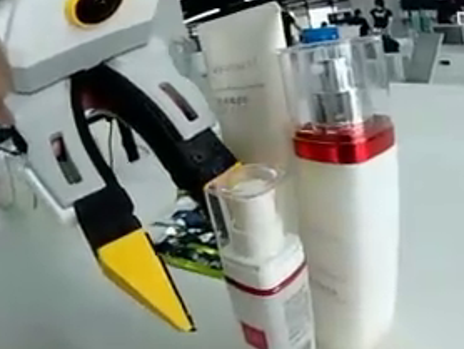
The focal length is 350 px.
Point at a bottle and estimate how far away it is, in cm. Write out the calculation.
Location: (262, 257)
Edge pixels: (229, 291), (306, 273)
Size in the image = sqrt((306 - 229)^2 + (291 - 273)^2) = 79 px
Actual size ≈ 3.2 cm
Distance = focal length * actual size / size in the image = 350 * 3.2 / 79 = 14.2 cm
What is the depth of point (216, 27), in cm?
16.5
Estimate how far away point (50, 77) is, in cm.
13.4
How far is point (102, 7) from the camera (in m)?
0.118
